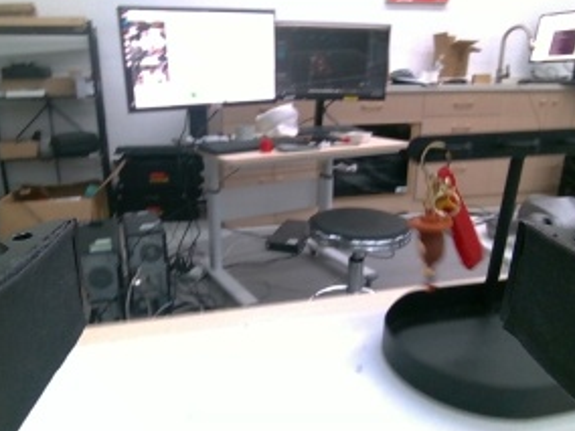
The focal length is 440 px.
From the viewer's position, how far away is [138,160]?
2690mm

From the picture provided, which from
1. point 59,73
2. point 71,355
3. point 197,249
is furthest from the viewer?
point 59,73

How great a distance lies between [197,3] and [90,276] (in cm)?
215.4

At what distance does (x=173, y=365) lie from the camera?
0.383 m

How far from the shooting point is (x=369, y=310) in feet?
1.611

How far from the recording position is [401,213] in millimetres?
3079

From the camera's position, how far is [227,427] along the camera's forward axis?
31.5cm

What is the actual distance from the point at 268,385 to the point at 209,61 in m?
1.513

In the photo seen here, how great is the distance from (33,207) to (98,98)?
805 mm

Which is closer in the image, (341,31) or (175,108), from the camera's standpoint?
(175,108)

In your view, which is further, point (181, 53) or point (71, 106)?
point (71, 106)

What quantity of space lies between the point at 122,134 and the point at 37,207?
2.977 ft

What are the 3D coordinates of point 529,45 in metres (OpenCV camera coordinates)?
(1.897, -1.345, 3.618)

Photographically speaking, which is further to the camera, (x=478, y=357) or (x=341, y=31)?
(x=341, y=31)

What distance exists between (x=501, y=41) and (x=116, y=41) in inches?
113.57

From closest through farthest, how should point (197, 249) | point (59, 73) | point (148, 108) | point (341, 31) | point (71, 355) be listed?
point (71, 355) < point (148, 108) < point (341, 31) < point (197, 249) < point (59, 73)

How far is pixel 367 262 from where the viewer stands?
7.834 feet

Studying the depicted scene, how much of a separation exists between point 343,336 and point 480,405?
133 mm

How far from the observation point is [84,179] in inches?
113.25

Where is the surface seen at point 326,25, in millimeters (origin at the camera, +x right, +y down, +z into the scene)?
(163, -809, 1880)

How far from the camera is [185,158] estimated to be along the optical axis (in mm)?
2690

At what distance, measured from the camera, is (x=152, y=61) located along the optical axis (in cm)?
155.5

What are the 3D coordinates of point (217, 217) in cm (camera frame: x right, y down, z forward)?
(-30.8, 0.9, 189.7)
